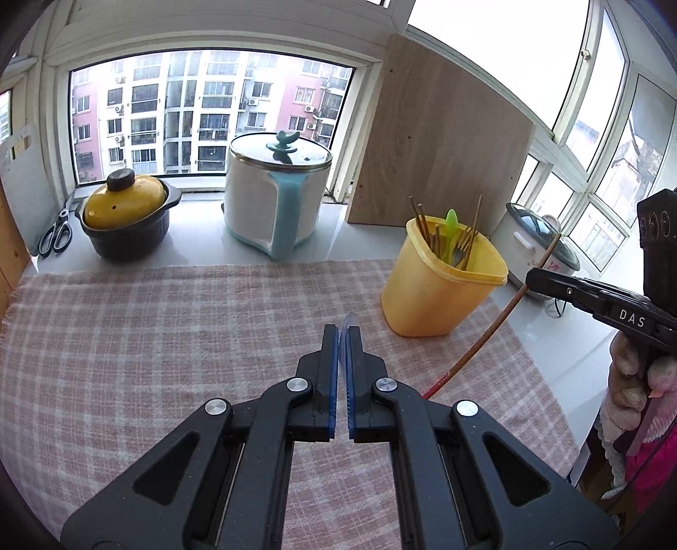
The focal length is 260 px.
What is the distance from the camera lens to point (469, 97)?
450mm

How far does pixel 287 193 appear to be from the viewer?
1.041 feet

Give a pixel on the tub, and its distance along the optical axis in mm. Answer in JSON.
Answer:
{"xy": [436, 292], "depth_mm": 287}

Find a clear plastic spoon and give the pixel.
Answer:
[342, 347]

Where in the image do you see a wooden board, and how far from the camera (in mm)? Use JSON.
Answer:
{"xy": [436, 156], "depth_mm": 522}

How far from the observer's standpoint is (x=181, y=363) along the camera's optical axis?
9.46 inches

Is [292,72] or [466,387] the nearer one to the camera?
[466,387]

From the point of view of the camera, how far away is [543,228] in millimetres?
531

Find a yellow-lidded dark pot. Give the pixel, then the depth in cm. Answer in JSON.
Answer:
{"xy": [125, 220], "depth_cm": 26.4}

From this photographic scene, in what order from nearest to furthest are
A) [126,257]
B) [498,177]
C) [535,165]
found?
1. [126,257]
2. [498,177]
3. [535,165]

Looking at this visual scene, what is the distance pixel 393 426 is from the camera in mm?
65

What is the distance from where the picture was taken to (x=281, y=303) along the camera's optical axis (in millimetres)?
347

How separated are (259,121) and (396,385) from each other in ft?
1.844

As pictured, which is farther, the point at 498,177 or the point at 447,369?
the point at 498,177

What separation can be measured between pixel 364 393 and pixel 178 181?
57.9 cm

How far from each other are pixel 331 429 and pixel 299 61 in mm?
578

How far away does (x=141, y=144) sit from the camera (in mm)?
394

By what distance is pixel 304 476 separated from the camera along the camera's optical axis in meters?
0.193

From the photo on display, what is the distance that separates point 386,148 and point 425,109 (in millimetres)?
125

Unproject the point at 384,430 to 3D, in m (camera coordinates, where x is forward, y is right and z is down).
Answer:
(0.065, 0.013, 0.048)

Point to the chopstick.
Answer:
(493, 328)

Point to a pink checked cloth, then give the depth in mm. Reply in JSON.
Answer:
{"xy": [127, 338], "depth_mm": 230}

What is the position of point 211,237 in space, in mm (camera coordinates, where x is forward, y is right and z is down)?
(407, -218, -50)
